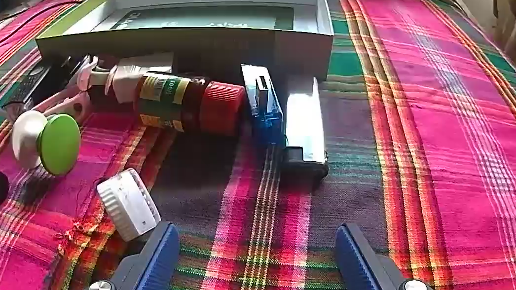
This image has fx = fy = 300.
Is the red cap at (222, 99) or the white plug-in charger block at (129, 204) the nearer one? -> the white plug-in charger block
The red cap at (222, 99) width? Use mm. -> 19 millimetres
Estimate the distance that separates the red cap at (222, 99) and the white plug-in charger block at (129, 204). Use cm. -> 6.8 centimetres
